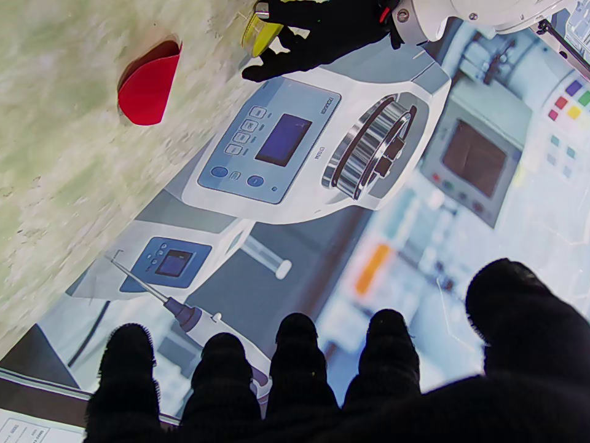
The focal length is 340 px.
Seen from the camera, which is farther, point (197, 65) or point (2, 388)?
point (2, 388)

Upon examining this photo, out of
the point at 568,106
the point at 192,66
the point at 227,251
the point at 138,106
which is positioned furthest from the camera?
the point at 568,106

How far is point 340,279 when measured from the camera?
0.641 metres

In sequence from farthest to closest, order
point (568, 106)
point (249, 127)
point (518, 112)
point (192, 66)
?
1. point (568, 106)
2. point (518, 112)
3. point (249, 127)
4. point (192, 66)

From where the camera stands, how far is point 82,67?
197mm

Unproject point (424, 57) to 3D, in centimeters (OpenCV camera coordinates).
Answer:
(35.2, -44.4, 91.3)

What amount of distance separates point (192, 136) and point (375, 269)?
420 millimetres

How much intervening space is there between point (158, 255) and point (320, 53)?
0.404 meters

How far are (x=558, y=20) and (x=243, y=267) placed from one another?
5.231 ft

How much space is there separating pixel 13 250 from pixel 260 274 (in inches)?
15.06

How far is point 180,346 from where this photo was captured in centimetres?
54.1

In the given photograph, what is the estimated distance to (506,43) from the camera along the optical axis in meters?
1.019

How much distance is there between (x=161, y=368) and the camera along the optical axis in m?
0.528

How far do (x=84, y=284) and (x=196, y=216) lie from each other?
207mm

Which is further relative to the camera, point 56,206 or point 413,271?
point 413,271

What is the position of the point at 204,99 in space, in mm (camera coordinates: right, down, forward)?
(-116, -156, 429)

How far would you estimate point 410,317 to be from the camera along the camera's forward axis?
658 millimetres

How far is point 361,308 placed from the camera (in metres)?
0.635

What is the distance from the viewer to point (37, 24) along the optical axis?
0.152 metres

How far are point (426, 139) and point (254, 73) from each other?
21.02 inches

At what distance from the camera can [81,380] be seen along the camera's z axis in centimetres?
49.7

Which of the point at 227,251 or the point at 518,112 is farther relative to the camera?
the point at 518,112

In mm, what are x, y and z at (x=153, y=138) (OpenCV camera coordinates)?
(-156, -92, 368)
